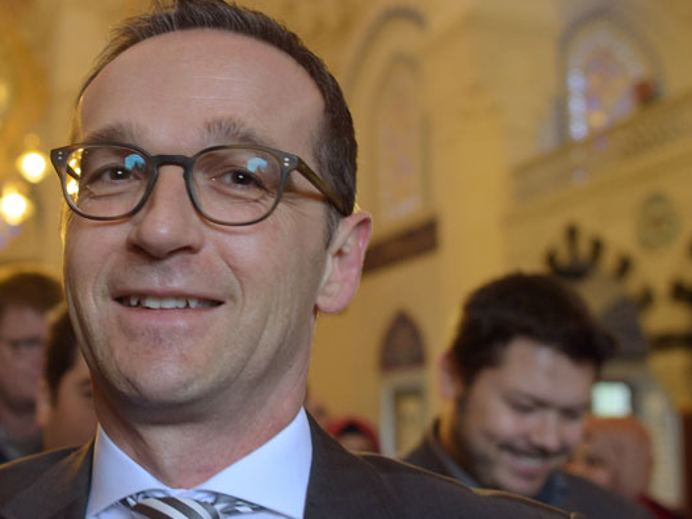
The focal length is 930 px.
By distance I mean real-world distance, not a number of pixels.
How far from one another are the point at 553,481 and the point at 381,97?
10629mm

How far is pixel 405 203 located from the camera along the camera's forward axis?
1178 cm

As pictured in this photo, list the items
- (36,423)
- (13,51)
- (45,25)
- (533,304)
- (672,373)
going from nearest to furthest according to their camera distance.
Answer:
(533,304) < (36,423) < (13,51) < (672,373) < (45,25)

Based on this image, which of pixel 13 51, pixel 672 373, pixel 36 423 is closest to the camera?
pixel 36 423

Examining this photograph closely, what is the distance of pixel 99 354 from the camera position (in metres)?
0.99

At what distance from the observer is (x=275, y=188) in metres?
1.04

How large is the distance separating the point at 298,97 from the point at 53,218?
36.6ft

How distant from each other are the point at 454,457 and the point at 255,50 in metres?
1.17

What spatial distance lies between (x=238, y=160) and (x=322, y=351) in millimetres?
12352

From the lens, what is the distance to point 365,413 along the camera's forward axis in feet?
41.2

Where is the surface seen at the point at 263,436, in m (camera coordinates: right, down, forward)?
(-0.10, 0.21, 1.07)

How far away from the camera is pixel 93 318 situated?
1003 millimetres

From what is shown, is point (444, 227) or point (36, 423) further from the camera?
point (444, 227)

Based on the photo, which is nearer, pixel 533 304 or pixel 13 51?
pixel 533 304

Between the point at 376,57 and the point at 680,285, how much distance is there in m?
5.68

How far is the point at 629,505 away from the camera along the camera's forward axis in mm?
2082

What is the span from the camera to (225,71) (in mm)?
1059

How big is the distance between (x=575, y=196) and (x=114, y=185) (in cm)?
835

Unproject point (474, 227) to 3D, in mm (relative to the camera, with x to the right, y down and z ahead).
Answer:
(1322, -326, 9880)

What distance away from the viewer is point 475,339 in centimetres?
202

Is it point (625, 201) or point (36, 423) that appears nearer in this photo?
point (36, 423)

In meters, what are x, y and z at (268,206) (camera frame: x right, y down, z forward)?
(-0.09, -0.06, 1.03)

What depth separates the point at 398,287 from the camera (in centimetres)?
1162
